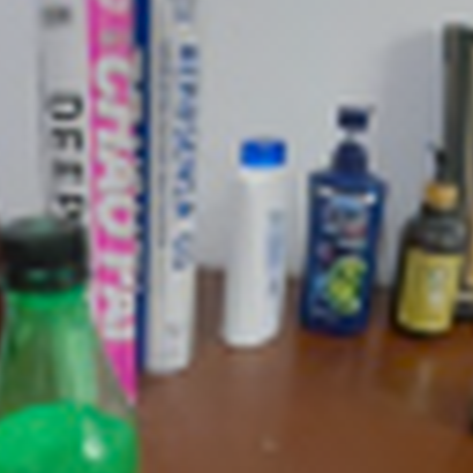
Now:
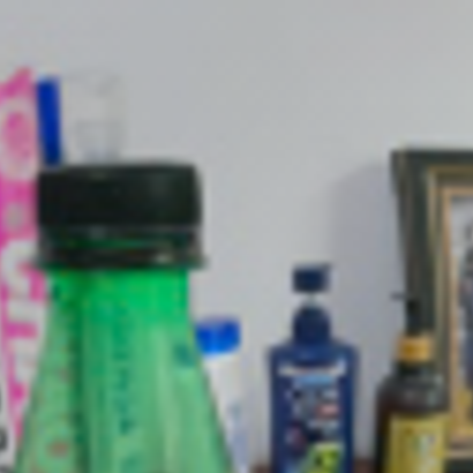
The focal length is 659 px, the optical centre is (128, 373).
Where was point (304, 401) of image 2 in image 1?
[337, 221]
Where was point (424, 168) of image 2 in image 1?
[472, 45]
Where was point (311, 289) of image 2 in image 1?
[353, 127]
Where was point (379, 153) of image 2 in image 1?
[433, 25]
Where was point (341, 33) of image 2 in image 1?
out of view
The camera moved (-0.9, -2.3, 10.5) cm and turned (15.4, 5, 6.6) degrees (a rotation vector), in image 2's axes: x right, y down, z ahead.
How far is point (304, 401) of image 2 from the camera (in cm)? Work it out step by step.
In image 1: (337, 221)
Lens distortion: too large to triangulate
Estimated depth ~ 55.9 cm
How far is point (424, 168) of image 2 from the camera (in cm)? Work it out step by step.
In image 1: (472, 45)
Lens distortion: too large to triangulate
Estimated depth ~ 60.9 cm
